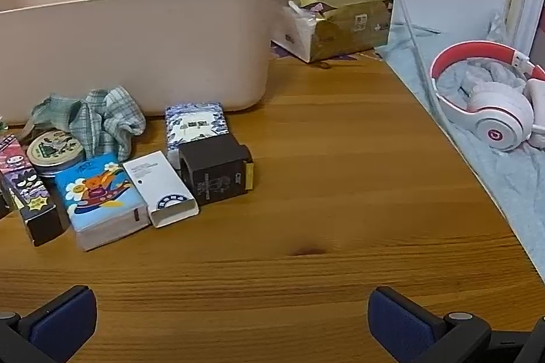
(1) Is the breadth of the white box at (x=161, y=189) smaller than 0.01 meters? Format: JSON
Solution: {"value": false}
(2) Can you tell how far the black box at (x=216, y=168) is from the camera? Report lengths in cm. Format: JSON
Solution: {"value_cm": 28.1}
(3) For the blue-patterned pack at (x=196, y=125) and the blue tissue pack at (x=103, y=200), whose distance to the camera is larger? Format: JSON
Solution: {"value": "blue-patterned pack"}
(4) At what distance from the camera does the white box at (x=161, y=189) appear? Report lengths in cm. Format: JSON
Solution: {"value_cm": 28.4}
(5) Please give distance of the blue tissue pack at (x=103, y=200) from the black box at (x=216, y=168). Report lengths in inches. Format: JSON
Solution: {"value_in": 3.0}
